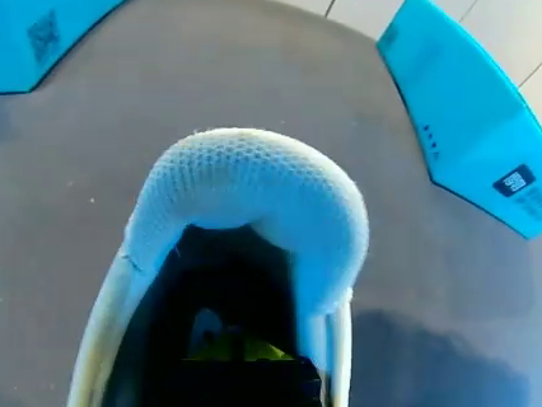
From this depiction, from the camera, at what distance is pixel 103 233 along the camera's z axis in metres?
0.132

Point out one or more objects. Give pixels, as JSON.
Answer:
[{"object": "shoe", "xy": [252, 183]}]

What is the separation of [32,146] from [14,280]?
10.1cm

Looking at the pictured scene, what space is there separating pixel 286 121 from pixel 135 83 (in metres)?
0.133

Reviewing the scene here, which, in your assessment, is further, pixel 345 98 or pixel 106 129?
pixel 345 98

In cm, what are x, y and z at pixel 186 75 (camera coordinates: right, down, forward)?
(-7.1, -11.5, 21.0)

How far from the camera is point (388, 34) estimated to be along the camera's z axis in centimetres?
35.5

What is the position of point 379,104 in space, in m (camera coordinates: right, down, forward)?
(0.131, -0.119, 0.288)

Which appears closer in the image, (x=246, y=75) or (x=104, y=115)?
(x=104, y=115)

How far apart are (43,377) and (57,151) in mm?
150

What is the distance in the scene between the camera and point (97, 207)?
137 millimetres

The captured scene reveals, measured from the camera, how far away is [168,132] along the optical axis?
0.580 ft

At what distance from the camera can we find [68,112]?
0.159m

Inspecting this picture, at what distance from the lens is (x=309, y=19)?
1.183 ft

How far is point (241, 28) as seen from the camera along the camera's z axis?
279 millimetres

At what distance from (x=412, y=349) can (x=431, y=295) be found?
0.051 m

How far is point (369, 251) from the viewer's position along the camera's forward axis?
0.186m
